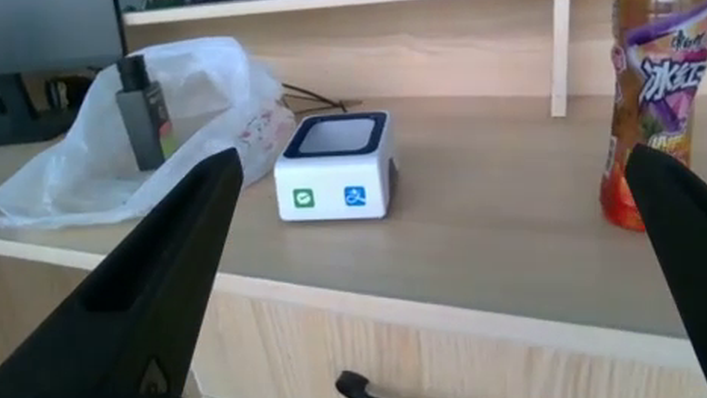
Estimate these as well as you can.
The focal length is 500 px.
pixel of the bottle: (660, 68)
